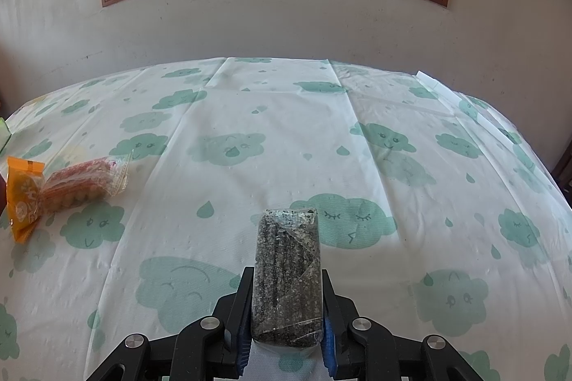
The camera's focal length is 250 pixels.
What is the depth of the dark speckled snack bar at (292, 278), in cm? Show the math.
Physical span ≈ 2.5 cm
Edge pixels: (254, 278), (321, 278)
Apparent span = 321 − 254 = 67 px
Distance = focal length × physical span / apparent span = 250 × 2.5 / 67 = 9.3 cm
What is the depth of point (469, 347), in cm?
10.0
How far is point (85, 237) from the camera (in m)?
0.138
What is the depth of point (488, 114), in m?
0.325
